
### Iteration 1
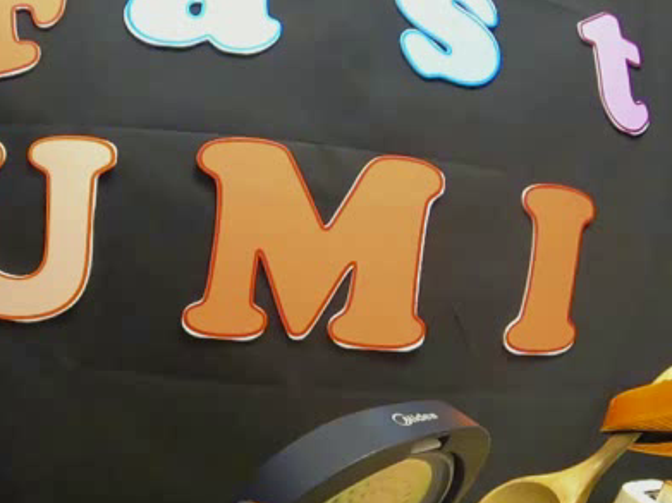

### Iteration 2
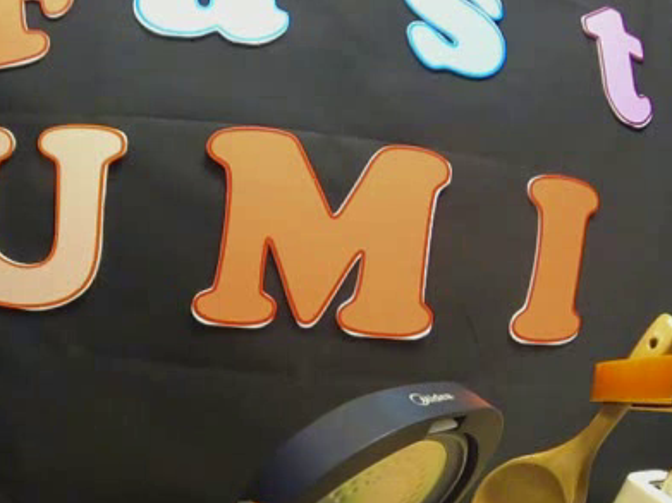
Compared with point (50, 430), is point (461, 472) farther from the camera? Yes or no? No.
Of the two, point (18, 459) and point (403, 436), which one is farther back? The farther one is point (18, 459).
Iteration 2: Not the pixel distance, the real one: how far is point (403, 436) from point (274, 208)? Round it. Straight line: 52 cm.
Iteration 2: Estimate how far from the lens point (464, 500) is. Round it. That's 91 cm.
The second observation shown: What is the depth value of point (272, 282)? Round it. About 80 cm from the camera.
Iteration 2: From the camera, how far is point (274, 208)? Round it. Maybe 79 cm.
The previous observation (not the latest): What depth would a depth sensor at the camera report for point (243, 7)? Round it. Depth: 78 cm.
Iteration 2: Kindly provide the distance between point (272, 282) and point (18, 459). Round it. That's roughly 55 cm.
